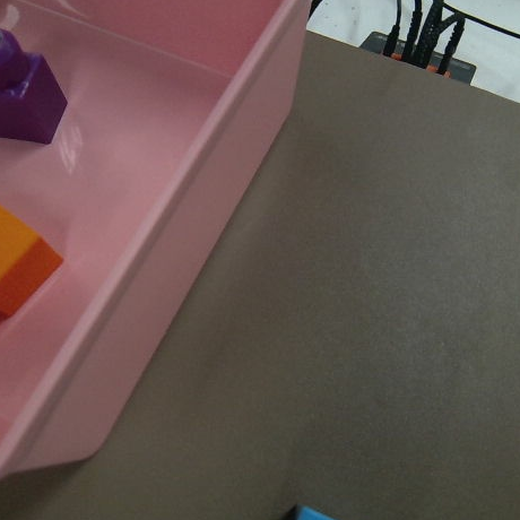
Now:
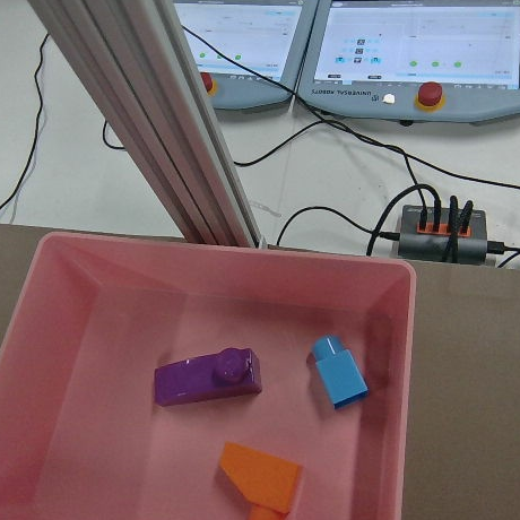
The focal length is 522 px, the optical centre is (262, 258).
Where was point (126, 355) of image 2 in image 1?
out of view
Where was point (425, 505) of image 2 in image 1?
[222, 366]
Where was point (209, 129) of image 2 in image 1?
out of view
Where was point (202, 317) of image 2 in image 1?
[17, 30]
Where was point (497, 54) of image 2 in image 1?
out of view
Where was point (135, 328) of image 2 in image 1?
out of view
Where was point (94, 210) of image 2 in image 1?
out of view
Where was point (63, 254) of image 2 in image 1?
out of view
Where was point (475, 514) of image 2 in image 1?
[294, 401]
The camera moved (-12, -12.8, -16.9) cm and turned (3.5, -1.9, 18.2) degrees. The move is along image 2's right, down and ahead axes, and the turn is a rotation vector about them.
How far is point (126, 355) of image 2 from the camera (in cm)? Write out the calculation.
Match in image 1: out of view, so can't triangulate
Depth ≈ 51.0 cm
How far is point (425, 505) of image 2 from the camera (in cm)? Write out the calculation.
Match in image 1: (222, 366)
Lens distortion: small
With the camera's turn undone = (222, 366) rotated by (-3.5, 1.9, -18.2) degrees = (280, 404)
Disparity in x = 280 − 425 = -145 px
Pixels from centre = 280 − 262 = 18 px
Depth = (focal length × move right − pixels from centre × move ahead) ÷ disparity = (522 × (-12) − 18 × (-16.9)) ÷ (-145) = (-6264 − (-304.2)) ÷ (-145) = -5959.8 ÷ (-145) = 41.1 cm
